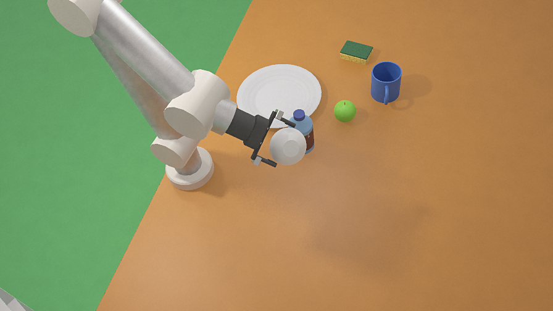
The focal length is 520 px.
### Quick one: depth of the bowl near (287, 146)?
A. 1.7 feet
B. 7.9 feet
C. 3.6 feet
C

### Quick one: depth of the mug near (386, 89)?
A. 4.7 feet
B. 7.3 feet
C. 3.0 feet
A

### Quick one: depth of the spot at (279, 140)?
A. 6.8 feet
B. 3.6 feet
B

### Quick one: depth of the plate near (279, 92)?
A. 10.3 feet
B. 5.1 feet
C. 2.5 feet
B

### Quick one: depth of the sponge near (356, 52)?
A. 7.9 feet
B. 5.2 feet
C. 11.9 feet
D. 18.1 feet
B

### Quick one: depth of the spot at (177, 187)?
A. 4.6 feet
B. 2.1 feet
A

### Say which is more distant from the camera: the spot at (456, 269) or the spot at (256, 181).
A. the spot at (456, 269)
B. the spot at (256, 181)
B

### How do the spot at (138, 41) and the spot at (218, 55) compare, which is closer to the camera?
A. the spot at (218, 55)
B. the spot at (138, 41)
B

